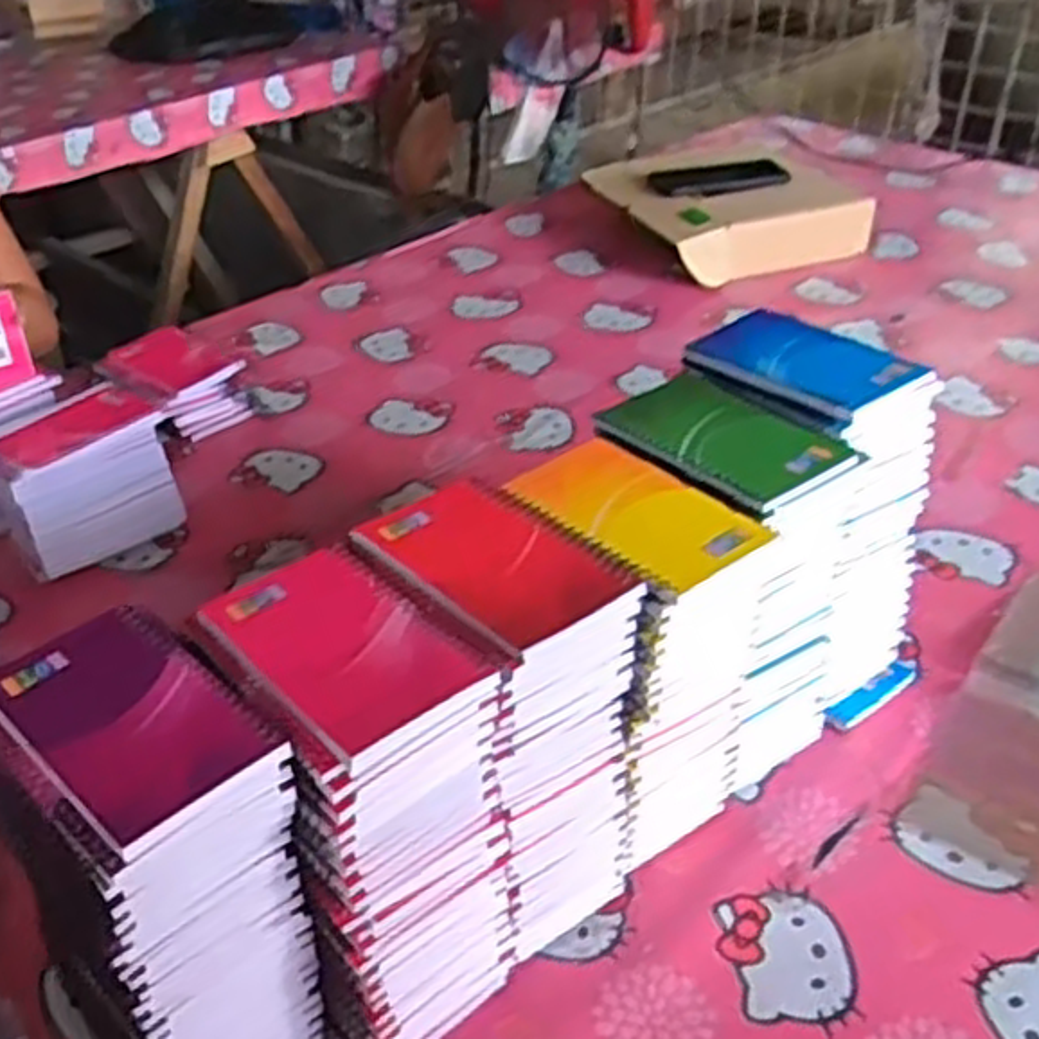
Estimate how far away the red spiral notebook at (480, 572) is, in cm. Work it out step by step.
Edge pixels: (352, 531), (645, 590)
Physical size ≈ 15.0 cm
Apparent size = √((645 − 352)² + (590 − 531)²) = 299 px
Focal length ≈ 1170 px
Distance = focal length × physical size / apparent size = 1170 × 15.0 / 299 = 58.7 cm
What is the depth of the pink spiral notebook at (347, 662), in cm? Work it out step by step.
Edge pixels: (215, 598), (405, 746)
Physical size ≈ 11.0 cm
Apparent size = √((405 − 215)² + (746 − 598)²) = 241 px
Distance = focal length × physical size / apparent size = 1170 × 11.0 / 241 = 53.4 cm
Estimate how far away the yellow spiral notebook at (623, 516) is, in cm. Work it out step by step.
Edge pixels: (504, 487), (773, 537)
Physical size ≈ 14.7 cm
Apparent size = √((773 − 504)² + (537 − 487)²) = 274 px
Distance = focal length × physical size / apparent size = 1170 × 14.7 / 274 = 62.8 cm
